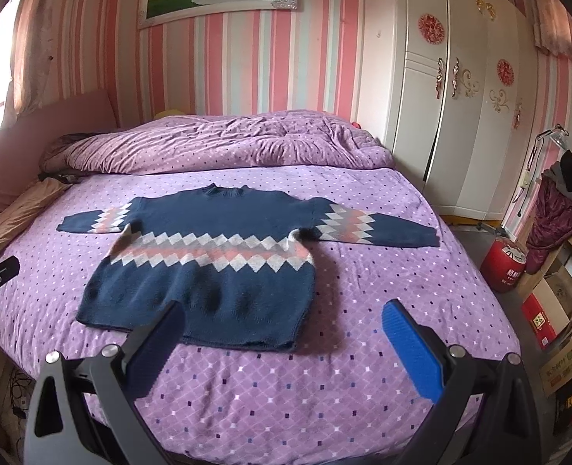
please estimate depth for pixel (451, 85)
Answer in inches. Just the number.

40.4

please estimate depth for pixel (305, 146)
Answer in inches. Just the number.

41.1

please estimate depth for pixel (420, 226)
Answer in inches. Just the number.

26.9

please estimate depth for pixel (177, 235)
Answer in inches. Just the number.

24.5

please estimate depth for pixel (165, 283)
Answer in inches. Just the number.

18.3

